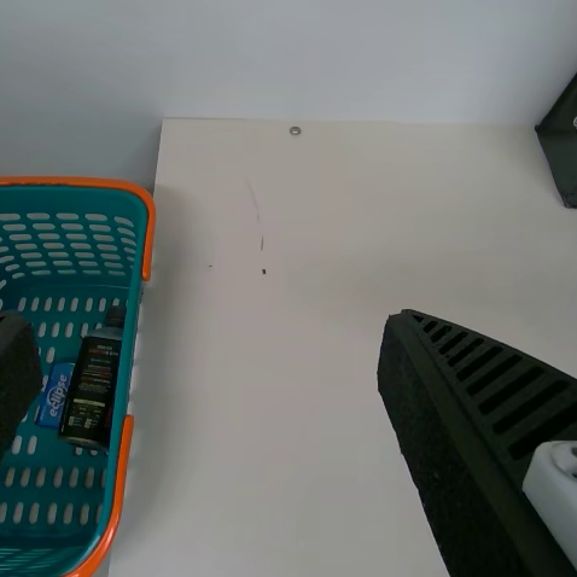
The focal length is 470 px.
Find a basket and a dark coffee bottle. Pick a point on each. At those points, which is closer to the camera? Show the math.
Basket: at (144, 248), depth ≈ 44.2 cm
Dark coffee bottle: at (92, 388), depth ≈ 51.7 cm
Compare the depths: 44.2 < 51.7
Answer: basket
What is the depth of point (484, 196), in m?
0.553
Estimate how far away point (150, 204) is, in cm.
47.1
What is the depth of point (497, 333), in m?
0.474
